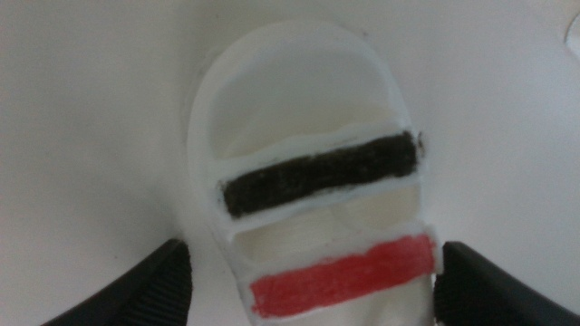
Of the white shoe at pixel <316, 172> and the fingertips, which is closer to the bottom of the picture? The fingertips
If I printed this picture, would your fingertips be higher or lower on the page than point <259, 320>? Higher
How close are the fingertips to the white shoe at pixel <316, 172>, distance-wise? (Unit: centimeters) About 4.3 cm
